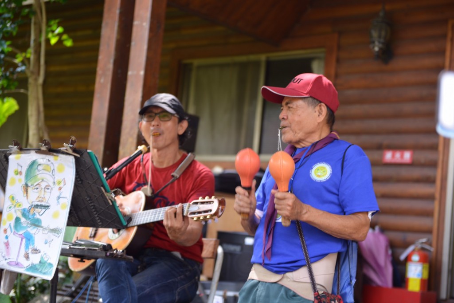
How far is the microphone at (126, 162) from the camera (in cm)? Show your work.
Opposite edges: (105, 177), (146, 146)
Physical size parallel to the image plane ≈ 31.4 cm
Apparent size = sqrt((146 - 105)^2 + (177 - 146)^2) = 51 px
Focal length ≈ 580 px
Depth = focal length * physical size / apparent size = 580 * 31.4 / 51 = 357.1 cm
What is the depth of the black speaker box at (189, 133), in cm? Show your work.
Opposite edges: (194, 114), (187, 152)
Physical size parallel to the image plane ≈ 34.5 cm
Apparent size = sqrt((194 - 187)^2 + (152 - 114)^2) = 39 px
Depth = focal length * physical size / apparent size = 580 * 34.5 / 39 = 513.1 cm
